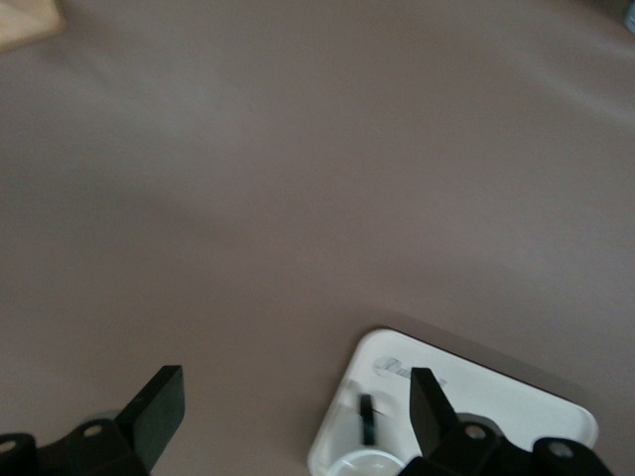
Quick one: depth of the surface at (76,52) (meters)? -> Looks like 0.441 m.
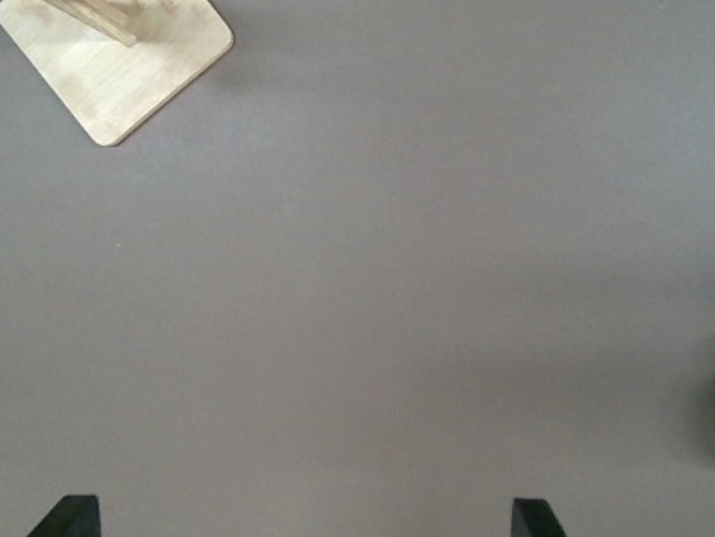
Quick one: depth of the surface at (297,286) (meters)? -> Looks like 0.654 m.
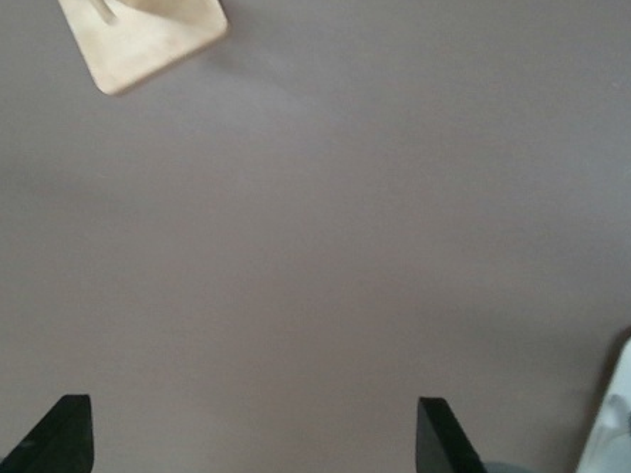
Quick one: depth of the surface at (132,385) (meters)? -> Looks like 0.646 m.
